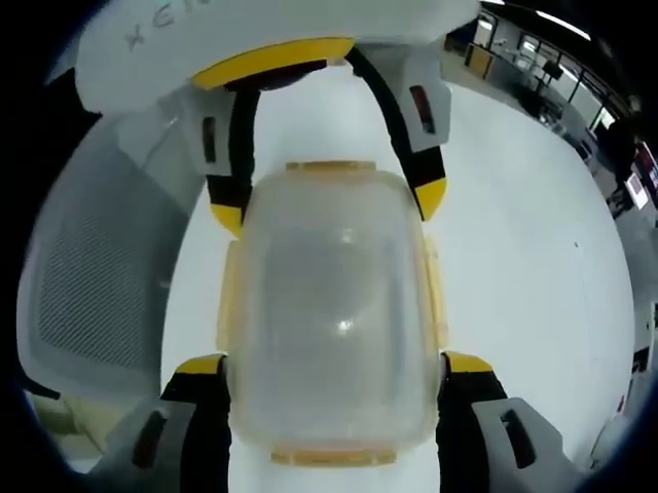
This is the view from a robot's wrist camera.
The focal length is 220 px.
camera depth of the surface at x=436, y=110 - 0.07 meters
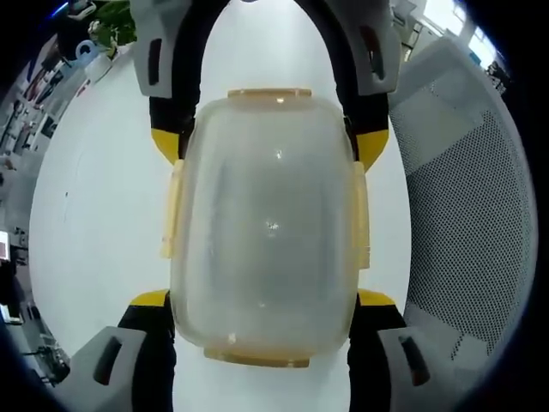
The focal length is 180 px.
camera depth of the surface at x=289, y=99 - 0.12 meters
